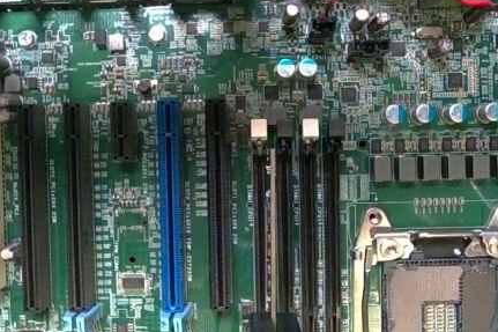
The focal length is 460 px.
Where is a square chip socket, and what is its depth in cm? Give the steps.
Pixel: (444, 308)
Edges: (383, 322), (497, 324)
Apparent size = sqrt((497 - 383)^2 + (324 - 322)^2) = 114 px
Actual size: about 5.0 cm
Distance from the camera = focal length * actual size / apparent size = 460 * 5.0 / 114 = 20.2 cm
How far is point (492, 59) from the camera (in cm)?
19.6
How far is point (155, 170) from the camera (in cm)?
20.2
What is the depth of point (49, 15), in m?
0.202
